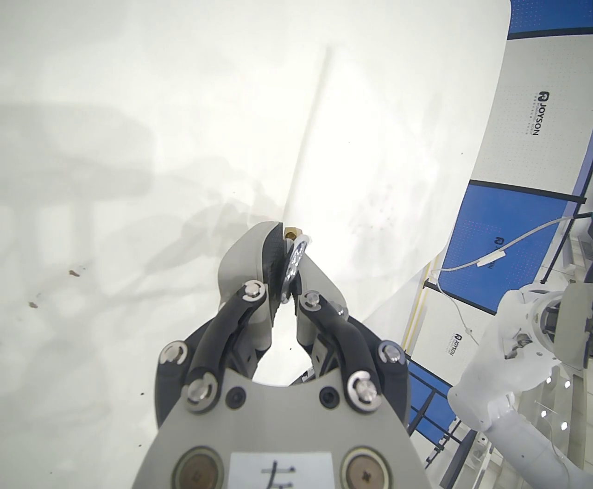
Query: What's the distance from my viewpoint to the blue-and-white panels at (509, 217) in meters?
Result: 2.35m.
Query: What's the distance from my viewpoint to pixel (454, 262) in meters?
Result: 2.83m.
Query: What's the distance from my viewpoint to pixel (433, 310) in meters?
Result: 3.32m.
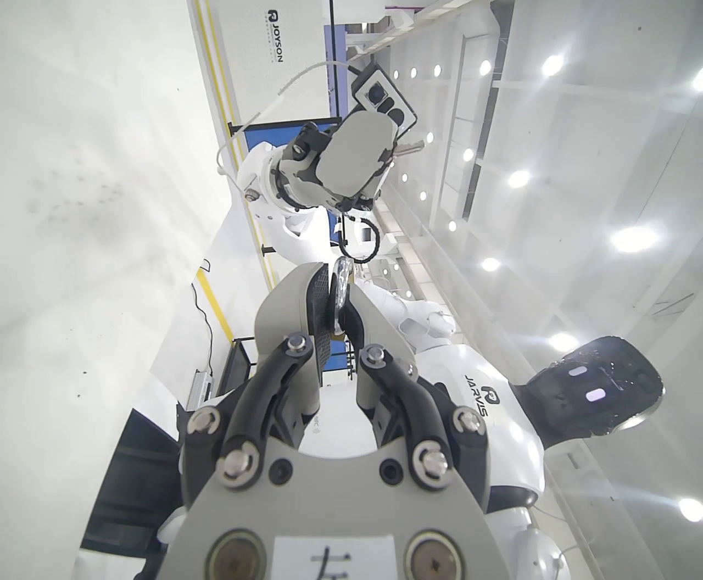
Query: What's the distance from my viewpoint to pixel (585, 459) in meters?
Result: 3.30m.
Query: What's the distance from my viewpoint to pixel (553, 487) in meters?
Result: 3.65m.
Query: What's the distance from my viewpoint to pixel (584, 146) in meters?
Result: 3.14m.
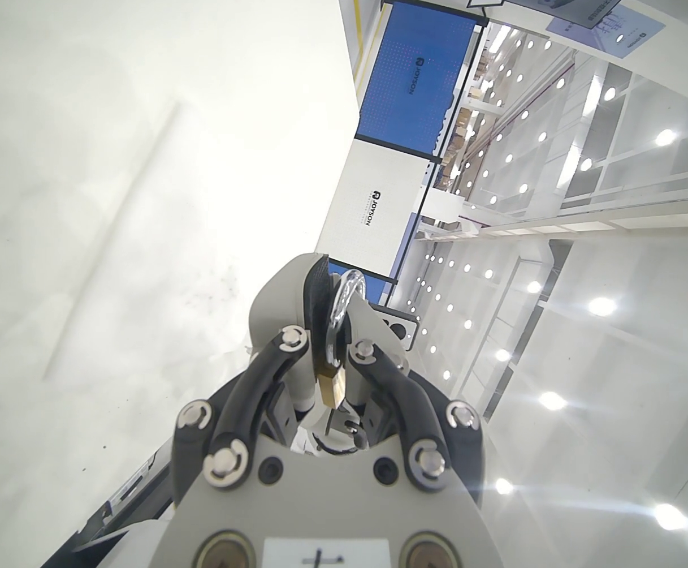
Query: What's the distance from my viewpoint to pixel (484, 123) in meters?
Result: 6.10m.
Query: What's the distance from my viewpoint to the lock at (333, 387) in meters?
Result: 0.12m.
Query: What's the distance from my viewpoint to pixel (513, 483) in meters?
Result: 4.12m.
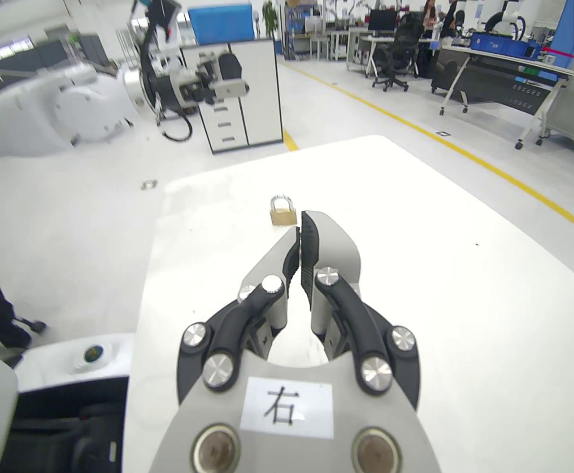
Query: What's the distance from my viewpoint to the tabletop at (426, 251) in meters?
Result: 0.31m.
Query: What's the distance from my viewpoint to the padlock at (282, 211) in meters?
Result: 0.36m.
Query: What's the distance from my viewpoint to pixel (76, 165) in meters?
Result: 2.40m.
